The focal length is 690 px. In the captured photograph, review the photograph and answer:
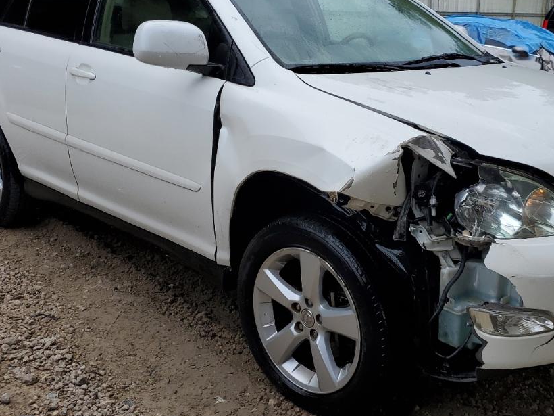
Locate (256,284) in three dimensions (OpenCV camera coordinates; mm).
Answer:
(-80, 306, 2803)

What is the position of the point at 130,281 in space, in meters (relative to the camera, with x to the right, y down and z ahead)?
(-0.83, 0.41, 4.01)

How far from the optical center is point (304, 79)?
8.90ft

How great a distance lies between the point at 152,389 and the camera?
2.98 metres

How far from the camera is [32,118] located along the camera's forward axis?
3965 millimetres

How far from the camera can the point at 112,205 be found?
3564 mm

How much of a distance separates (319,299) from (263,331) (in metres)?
0.38

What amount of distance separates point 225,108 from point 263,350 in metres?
1.01

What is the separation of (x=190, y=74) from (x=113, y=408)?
1.41 meters

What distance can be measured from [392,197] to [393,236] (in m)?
0.14

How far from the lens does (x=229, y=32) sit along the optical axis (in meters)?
2.92

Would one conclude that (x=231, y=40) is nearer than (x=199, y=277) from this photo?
Yes

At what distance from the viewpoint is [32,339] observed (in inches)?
133

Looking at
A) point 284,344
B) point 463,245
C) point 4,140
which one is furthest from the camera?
point 4,140

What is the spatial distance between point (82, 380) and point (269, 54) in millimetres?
1591

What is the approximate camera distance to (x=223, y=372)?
3.11 meters

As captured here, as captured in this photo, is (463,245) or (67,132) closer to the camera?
(463,245)

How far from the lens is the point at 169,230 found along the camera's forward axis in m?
3.24

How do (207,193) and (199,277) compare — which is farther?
(199,277)

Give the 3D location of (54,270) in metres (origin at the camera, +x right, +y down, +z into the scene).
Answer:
(-1.28, 0.36, 4.13)

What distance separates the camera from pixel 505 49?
216 inches

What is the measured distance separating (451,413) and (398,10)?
209 cm

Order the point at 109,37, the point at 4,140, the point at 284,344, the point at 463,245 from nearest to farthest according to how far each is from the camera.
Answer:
the point at 463,245 < the point at 284,344 < the point at 109,37 < the point at 4,140
